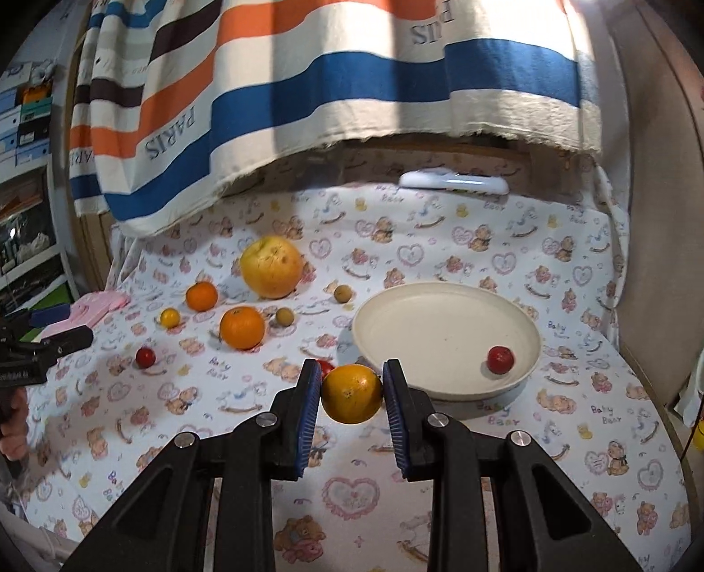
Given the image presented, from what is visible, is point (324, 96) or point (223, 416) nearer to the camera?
point (223, 416)

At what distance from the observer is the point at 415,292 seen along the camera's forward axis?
34.2cm

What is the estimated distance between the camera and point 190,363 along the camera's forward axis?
0.257 m

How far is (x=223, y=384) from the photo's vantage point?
230mm

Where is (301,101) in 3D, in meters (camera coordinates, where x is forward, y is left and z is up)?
(0.283, 0.062, 0.229)

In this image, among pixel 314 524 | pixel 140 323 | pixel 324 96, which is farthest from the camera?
pixel 140 323

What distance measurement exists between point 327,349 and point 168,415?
6.85 inches

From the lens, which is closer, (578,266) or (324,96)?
(324,96)

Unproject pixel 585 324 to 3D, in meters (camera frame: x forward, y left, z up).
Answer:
(0.296, -0.343, -0.053)

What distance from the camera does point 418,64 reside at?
11.24 inches

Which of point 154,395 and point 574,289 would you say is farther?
point 574,289

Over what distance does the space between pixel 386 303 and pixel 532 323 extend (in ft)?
0.563

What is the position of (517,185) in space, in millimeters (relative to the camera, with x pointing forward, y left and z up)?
(367, -265, 163)

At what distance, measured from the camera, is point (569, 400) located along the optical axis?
0.185 metres

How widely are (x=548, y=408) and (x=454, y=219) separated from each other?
0.247 metres

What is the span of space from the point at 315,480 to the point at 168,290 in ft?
1.494

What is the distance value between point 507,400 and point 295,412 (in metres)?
0.199

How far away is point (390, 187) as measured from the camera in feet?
1.122

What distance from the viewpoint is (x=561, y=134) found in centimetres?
19.7

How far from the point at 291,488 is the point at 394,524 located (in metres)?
0.070

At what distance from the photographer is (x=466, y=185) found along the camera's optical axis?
0.300 metres

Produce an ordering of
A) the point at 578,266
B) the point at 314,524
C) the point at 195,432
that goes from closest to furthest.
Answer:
1. the point at 314,524
2. the point at 195,432
3. the point at 578,266

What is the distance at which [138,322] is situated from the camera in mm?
336
